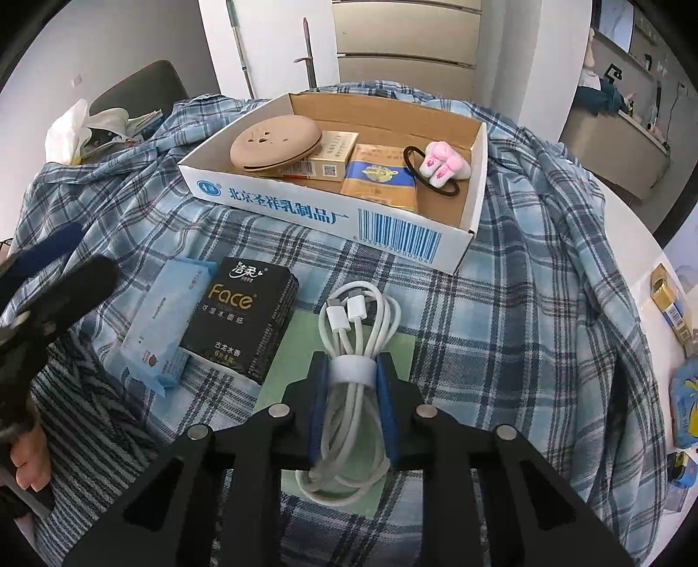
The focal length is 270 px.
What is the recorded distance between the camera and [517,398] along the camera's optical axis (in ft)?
0.374

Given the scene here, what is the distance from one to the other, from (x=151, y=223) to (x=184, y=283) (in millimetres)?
139

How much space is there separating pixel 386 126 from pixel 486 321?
23.8cm

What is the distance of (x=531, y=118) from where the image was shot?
786 millimetres

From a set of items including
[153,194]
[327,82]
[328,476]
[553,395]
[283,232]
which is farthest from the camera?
[327,82]

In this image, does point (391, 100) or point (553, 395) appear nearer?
point (553, 395)

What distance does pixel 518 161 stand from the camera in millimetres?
213

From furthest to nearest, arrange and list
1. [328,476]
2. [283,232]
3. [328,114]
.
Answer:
[328,114], [283,232], [328,476]

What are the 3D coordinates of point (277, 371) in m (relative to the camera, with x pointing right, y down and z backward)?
(-0.037, 0.042, -0.131)

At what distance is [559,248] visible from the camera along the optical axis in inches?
6.63

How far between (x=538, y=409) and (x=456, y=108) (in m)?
0.310

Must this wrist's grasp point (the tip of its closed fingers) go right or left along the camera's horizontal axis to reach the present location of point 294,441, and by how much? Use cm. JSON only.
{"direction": "left", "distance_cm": 1.7}

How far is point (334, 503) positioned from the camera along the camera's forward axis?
0.089 m

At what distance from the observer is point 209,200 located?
20.6 cm

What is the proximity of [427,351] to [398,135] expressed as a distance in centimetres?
23.6

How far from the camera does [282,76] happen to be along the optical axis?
1.183 meters

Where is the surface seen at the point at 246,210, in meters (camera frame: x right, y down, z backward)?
(-0.082, -0.065, -0.198)

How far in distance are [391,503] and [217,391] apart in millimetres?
108

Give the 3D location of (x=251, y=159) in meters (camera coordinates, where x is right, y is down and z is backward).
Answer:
(-0.075, -0.103, -0.182)

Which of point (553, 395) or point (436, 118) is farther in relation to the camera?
point (436, 118)

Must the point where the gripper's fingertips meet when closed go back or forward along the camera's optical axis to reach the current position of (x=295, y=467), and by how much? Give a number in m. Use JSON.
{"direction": "back", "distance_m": 0.065}

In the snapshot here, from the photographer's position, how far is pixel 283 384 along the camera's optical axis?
5.01 inches

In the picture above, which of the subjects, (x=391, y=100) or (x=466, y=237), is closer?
(x=466, y=237)

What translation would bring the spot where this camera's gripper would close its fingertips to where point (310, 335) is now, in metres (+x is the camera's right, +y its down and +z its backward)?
(-0.021, -0.013, -0.011)

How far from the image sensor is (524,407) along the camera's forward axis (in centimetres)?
10.9

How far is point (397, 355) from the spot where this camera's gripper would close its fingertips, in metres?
0.025

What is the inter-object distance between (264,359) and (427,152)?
0.201 meters
